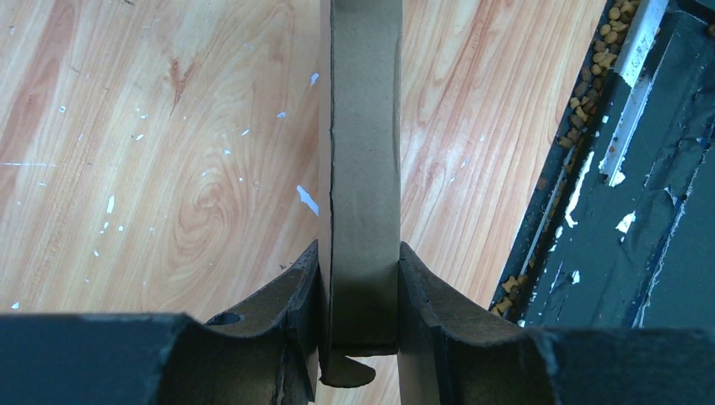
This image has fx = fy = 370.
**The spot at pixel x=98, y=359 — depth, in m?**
0.031 m

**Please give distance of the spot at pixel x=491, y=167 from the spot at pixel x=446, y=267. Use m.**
0.061 m

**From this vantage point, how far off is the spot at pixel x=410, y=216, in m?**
0.201 m

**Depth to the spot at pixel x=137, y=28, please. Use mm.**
187 mm

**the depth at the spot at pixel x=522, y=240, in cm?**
21.8 cm

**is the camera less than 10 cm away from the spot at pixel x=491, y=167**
no

